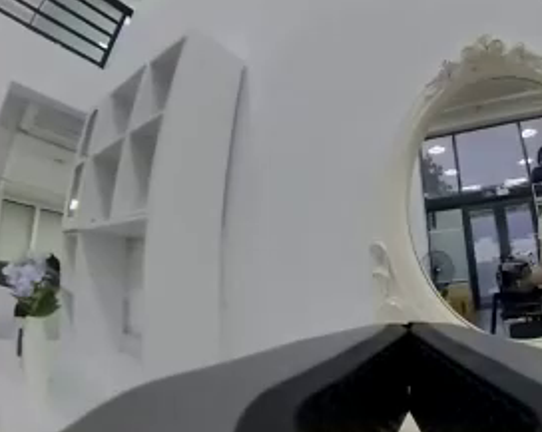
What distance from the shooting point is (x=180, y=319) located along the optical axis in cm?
90.1

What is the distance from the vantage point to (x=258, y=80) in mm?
1079

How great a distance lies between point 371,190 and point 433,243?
19.8cm

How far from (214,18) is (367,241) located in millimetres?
1461

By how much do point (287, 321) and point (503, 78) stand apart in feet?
2.678

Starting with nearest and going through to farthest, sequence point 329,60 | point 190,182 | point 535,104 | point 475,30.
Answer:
1. point 535,104
2. point 475,30
3. point 329,60
4. point 190,182

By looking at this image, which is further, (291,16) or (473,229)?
(291,16)

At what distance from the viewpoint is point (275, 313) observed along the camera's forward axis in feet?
2.776

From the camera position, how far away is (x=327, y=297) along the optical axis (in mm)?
739

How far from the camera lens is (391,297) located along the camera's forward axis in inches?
23.05

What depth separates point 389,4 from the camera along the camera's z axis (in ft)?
2.408

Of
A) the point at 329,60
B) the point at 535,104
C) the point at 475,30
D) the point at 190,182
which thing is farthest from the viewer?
the point at 190,182

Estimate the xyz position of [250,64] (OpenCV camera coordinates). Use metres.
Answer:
(-0.112, -0.578, 1.136)

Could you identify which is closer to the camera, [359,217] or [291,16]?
[359,217]

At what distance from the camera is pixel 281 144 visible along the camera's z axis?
0.928 meters

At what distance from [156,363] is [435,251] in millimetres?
766

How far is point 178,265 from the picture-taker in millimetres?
919

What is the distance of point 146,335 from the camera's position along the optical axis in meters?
0.820

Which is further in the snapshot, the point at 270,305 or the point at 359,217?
the point at 270,305

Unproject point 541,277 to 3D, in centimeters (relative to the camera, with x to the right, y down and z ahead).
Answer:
(49.3, 14.4, 41.8)

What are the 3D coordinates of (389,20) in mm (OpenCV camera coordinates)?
(307, -579, 724)

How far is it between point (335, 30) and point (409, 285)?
81.8 centimetres

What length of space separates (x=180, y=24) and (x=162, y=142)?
133.3 cm
